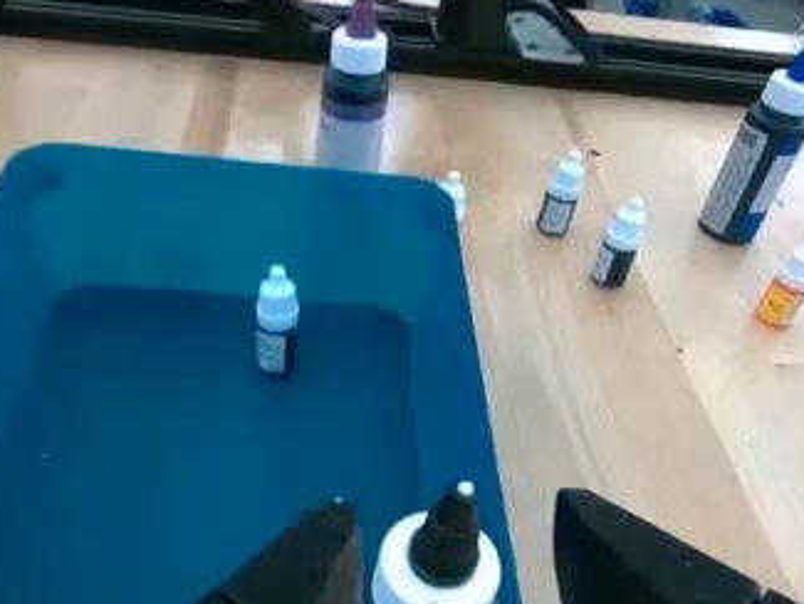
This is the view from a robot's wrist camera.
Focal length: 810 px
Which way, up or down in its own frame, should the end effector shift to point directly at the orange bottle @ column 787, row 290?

Down

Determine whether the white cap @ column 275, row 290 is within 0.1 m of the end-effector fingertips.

No

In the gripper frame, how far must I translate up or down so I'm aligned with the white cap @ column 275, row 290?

Down: 0.022 m

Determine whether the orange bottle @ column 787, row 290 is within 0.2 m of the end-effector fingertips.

No

